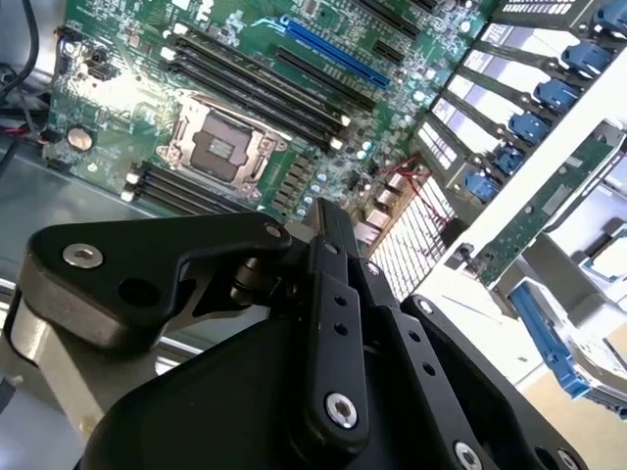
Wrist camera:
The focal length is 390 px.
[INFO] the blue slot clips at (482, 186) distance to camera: 23.2 cm
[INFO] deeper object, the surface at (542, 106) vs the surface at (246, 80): The surface at (246, 80)
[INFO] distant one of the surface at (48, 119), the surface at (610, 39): The surface at (48, 119)
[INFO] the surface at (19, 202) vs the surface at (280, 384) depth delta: 23.2 cm
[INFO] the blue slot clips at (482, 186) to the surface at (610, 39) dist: 9.2 cm
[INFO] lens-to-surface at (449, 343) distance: 10.5 cm
